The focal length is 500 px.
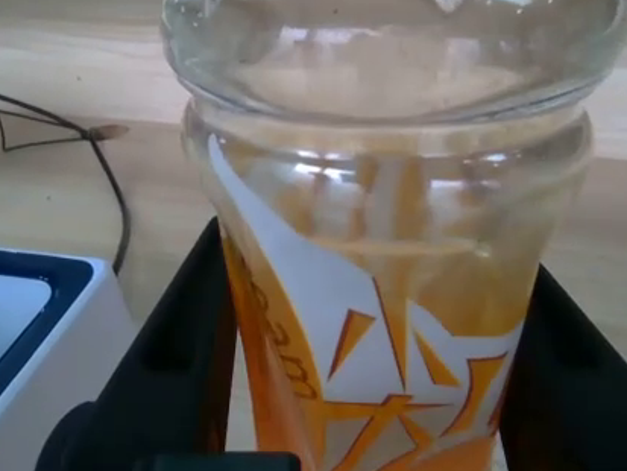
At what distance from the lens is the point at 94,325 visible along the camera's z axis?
18.7 centimetres

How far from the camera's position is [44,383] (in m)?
0.163

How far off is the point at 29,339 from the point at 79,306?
0.064 ft

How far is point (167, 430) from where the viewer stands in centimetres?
6.9

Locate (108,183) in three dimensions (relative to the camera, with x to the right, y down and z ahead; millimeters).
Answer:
(-179, -46, 432)

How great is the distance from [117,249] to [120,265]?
0.021m

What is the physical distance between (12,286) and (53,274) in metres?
0.015

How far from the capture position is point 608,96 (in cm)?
38.7

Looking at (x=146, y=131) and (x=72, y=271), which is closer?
(x=72, y=271)

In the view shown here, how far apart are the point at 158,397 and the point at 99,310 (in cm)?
13.1

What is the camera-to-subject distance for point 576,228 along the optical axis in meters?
0.330

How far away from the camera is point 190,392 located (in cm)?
7.5

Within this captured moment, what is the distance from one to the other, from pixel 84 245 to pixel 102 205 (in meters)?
0.058

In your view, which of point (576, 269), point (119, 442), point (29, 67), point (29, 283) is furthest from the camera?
point (29, 67)

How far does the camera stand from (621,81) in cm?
37.8

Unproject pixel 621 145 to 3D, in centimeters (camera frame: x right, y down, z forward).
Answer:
(25.5, -7.5, 40.2)

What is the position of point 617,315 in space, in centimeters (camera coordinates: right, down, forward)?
(16.3, 4.3, 26.2)

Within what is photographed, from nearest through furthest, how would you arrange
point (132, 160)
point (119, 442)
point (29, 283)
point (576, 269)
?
1. point (119, 442)
2. point (29, 283)
3. point (576, 269)
4. point (132, 160)

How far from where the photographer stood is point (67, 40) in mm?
535

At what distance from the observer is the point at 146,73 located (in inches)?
20.78

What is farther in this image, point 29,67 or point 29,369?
point 29,67

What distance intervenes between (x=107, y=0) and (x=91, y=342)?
1.427 ft

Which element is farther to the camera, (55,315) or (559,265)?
(559,265)
